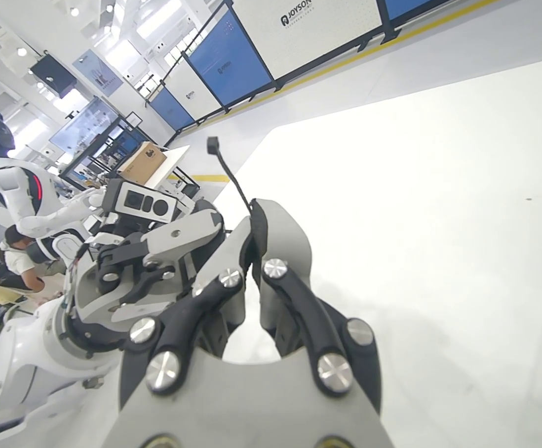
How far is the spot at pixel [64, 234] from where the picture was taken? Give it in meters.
Approximately 1.17 meters.
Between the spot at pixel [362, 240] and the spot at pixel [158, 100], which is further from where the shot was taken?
The spot at pixel [158, 100].
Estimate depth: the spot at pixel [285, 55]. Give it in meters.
Approximately 2.51 meters.
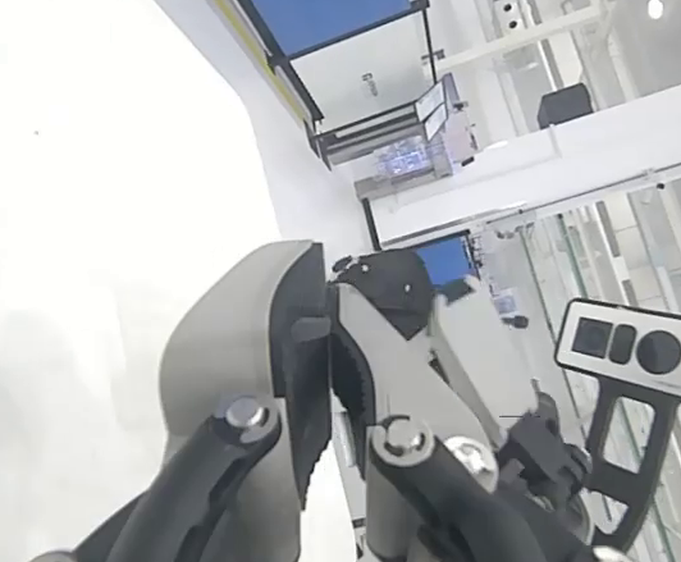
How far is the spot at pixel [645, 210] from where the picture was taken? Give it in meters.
Approximately 4.49 meters.
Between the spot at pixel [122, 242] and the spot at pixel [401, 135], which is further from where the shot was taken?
The spot at pixel [401, 135].
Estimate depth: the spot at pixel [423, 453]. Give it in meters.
Approximately 0.09 meters.
